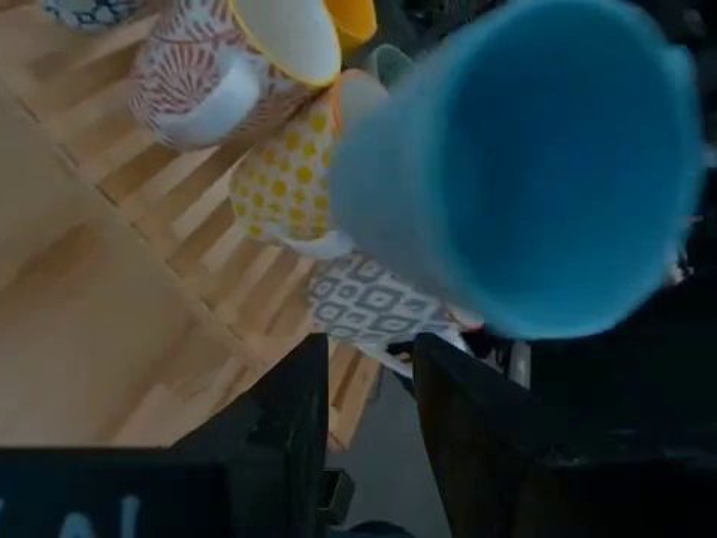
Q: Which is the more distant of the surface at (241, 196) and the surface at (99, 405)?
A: the surface at (99, 405)
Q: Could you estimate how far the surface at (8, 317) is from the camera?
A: 338 mm
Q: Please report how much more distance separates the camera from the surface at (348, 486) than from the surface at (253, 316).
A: 181 mm
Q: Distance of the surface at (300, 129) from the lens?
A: 269 mm
